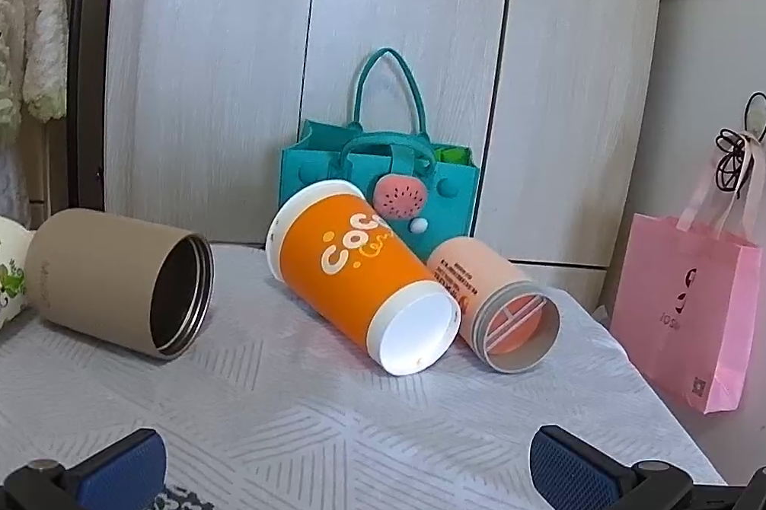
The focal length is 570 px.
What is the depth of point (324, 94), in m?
0.93
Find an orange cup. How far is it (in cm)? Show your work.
Location: (362, 273)
Endpoints: (327, 321), (399, 237)
Size in pixels = √((399 − 327)² + (321 − 237)²) = 111 px
Actual size ≈ 6.9 cm
Distance = focal length × actual size ÷ size in pixels = 570 × 6.9 ÷ 111 = 35.4 cm
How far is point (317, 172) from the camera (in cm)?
79.4
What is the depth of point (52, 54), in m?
0.78
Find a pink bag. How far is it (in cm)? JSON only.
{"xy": [694, 307], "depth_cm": 76.3}
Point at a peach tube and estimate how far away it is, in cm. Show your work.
Location: (499, 304)
Endpoints: (460, 326), (525, 274)
Size in pixels = √((525 − 460)² + (326 − 274)²) = 83 px
Actual size ≈ 5.3 cm
Distance = focal length × actual size ÷ size in pixels = 570 × 5.3 ÷ 83 = 36.4 cm
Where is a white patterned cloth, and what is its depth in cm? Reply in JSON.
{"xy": [339, 406], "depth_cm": 29.9}
